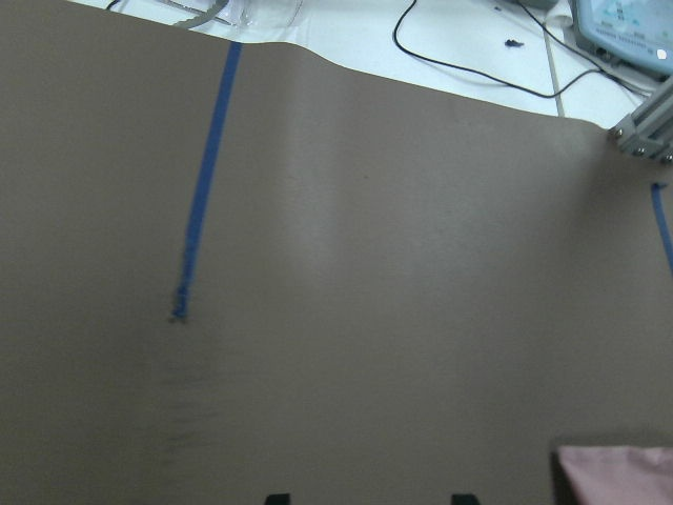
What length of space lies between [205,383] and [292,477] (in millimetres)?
75

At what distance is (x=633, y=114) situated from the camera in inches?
17.96

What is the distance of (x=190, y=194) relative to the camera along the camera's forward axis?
0.349 meters

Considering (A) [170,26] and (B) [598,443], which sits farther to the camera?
(A) [170,26]

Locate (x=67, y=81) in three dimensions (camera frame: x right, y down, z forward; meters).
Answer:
(-0.204, -0.132, 0.369)

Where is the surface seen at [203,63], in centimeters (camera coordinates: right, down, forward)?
(-11.1, -16.0, 40.7)

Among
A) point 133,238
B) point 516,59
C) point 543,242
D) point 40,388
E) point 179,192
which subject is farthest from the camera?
point 516,59

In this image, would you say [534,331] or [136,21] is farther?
[136,21]

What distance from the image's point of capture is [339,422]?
30.1 centimetres

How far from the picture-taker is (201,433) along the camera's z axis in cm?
28.1

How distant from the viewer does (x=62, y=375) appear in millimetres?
279

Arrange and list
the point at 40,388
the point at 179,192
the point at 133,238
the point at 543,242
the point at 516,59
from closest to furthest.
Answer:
1. the point at 40,388
2. the point at 133,238
3. the point at 179,192
4. the point at 543,242
5. the point at 516,59

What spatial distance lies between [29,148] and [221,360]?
0.659 ft

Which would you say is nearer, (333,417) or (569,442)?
(333,417)

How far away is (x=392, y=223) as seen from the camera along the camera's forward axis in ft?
1.236

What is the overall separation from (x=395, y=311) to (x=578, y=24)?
60.7 centimetres

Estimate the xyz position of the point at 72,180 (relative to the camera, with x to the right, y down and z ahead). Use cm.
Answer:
(-18.1, -5.1, 33.4)

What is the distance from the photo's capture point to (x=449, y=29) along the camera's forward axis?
2.196 feet

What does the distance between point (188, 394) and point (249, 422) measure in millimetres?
40

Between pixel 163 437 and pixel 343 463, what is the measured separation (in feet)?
0.345

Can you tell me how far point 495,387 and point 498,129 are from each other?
0.783 feet

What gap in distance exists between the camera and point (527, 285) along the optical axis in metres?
0.378

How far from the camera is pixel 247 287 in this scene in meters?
0.327
